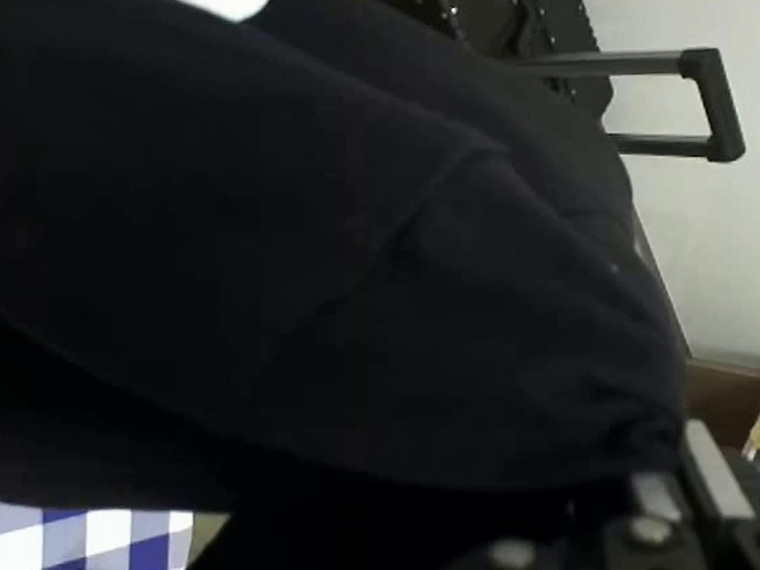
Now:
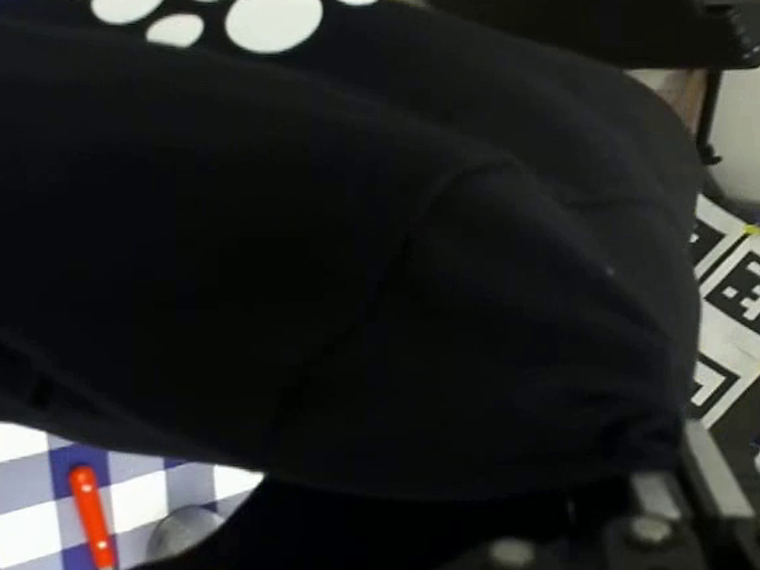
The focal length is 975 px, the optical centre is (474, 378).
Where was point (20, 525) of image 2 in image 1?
out of view
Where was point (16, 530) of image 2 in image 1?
out of view
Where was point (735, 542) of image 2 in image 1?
on the gripper
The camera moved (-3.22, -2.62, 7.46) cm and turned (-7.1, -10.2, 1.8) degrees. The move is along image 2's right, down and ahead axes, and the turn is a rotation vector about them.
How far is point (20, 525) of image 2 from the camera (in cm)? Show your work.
In image 1: out of view, so can't triangulate
Depth ≈ 74.2 cm
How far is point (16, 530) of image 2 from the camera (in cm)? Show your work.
In image 1: out of view, so can't triangulate
Depth ≈ 74.1 cm
